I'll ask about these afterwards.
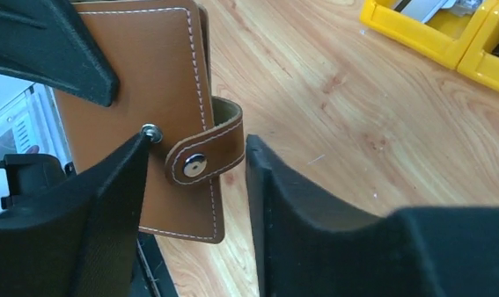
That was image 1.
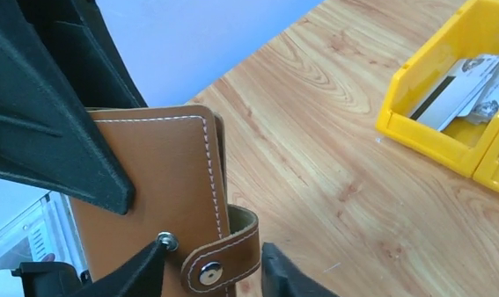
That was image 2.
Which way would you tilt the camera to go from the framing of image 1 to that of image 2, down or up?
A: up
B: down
A
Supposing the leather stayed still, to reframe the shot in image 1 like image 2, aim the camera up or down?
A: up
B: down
A
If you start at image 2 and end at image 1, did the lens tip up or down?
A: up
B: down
B
